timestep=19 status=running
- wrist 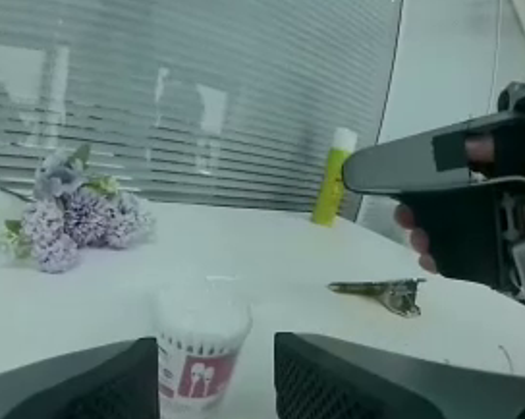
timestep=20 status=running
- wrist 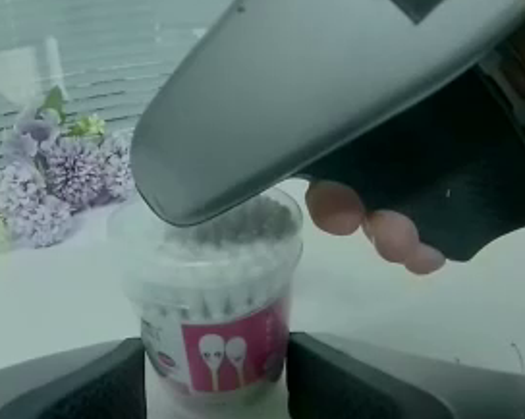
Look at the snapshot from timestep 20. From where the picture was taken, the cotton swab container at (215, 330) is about 5.3 centimetres away.
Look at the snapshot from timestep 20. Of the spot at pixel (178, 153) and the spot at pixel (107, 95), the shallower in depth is the spot at pixel (178, 153).
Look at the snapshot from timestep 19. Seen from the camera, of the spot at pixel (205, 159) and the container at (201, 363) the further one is the spot at pixel (205, 159).
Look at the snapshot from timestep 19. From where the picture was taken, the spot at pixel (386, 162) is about 16.4 centimetres away.
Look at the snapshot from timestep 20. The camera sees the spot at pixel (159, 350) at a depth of 5.8 centimetres.
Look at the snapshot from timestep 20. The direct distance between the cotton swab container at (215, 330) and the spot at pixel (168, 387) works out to 3.0 centimetres.
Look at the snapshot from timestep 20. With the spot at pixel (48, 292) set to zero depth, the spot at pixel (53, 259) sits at 3.0 centimetres.
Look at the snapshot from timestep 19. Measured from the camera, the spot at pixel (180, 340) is 13.0 centimetres away.
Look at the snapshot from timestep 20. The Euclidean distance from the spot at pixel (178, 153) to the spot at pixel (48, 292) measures 15.8 centimetres.
